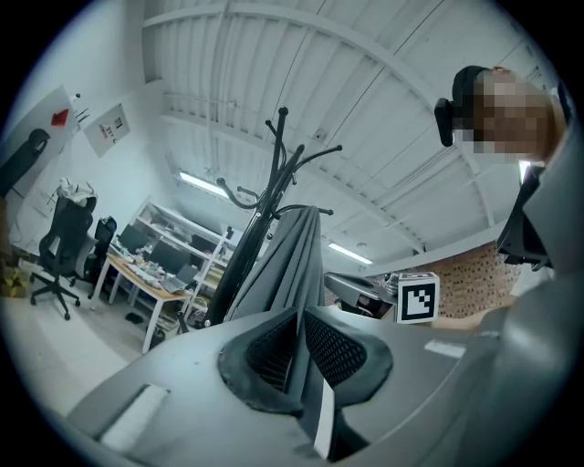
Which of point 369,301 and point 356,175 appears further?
point 356,175

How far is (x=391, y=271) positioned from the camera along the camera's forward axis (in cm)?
289.1

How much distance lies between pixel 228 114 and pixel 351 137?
1590 mm

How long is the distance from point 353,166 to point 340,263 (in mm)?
2831

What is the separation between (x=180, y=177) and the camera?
256.4cm

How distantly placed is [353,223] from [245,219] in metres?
2.454

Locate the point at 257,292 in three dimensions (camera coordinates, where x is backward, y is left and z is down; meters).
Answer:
(-0.169, 0.050, 0.074)

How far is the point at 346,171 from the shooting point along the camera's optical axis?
66.79 inches

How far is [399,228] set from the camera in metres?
2.104

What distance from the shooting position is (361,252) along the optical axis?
3364 mm

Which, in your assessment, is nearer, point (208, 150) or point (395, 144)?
point (395, 144)

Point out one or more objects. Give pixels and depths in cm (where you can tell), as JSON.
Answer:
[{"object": "grey fabric", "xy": [294, 265], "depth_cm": 19.8}, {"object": "rack", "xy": [264, 195]}]

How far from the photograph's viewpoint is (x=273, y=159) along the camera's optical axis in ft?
0.964

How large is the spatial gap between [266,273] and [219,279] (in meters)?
2.432

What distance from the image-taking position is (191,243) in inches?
143.77

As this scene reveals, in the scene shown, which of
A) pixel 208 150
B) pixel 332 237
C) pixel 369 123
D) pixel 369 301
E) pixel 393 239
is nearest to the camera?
pixel 369 301

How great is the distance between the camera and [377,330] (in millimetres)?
68

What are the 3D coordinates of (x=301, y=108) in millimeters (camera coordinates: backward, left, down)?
(-1173, -61, -1371)
